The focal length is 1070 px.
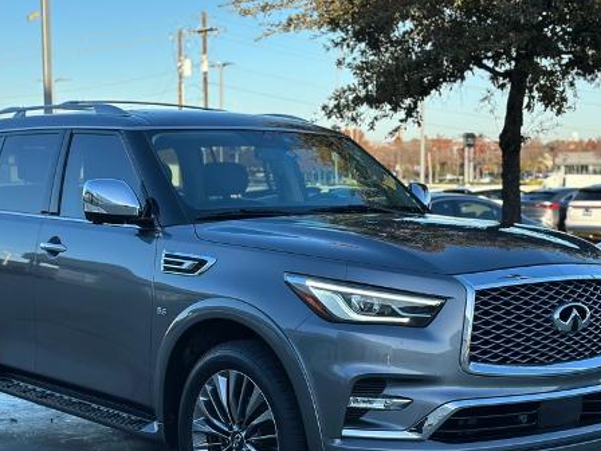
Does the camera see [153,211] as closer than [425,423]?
No

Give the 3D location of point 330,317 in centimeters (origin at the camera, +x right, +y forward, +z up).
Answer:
(12, 437, -38)

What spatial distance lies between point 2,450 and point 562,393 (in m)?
3.47

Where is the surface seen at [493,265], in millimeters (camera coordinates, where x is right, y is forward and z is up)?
(805, 4502, -166)

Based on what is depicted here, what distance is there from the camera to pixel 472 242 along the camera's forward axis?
480 cm

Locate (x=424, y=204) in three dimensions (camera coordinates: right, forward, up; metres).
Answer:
(0.74, 6.40, 0.12)

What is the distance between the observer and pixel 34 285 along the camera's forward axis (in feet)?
19.5

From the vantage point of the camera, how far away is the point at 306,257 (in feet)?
14.9

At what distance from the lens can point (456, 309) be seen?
429cm

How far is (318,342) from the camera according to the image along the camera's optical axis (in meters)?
4.35

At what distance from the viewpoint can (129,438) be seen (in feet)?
21.8

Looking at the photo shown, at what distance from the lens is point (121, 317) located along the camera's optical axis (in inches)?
210

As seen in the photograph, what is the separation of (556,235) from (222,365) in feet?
5.94

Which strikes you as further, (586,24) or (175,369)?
(586,24)

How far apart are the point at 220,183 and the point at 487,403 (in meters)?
1.94

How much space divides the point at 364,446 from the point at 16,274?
270cm

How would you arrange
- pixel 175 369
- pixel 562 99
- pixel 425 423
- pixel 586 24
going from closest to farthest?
pixel 425 423, pixel 175 369, pixel 586 24, pixel 562 99

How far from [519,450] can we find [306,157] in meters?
2.27

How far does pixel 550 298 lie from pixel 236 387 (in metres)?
1.42

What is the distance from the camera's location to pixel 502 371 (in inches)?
172

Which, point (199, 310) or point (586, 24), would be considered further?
point (586, 24)

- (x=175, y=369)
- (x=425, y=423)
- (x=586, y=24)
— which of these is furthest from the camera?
(x=586, y=24)

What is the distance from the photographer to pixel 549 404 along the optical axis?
14.6 feet
